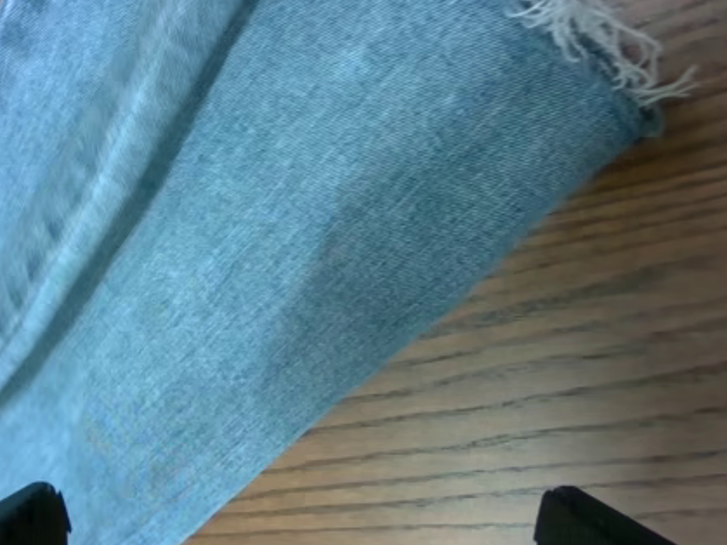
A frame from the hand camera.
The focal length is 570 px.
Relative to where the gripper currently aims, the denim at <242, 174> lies two centimetres left and four centimetres up.
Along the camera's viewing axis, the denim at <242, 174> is seventeen centimetres out.
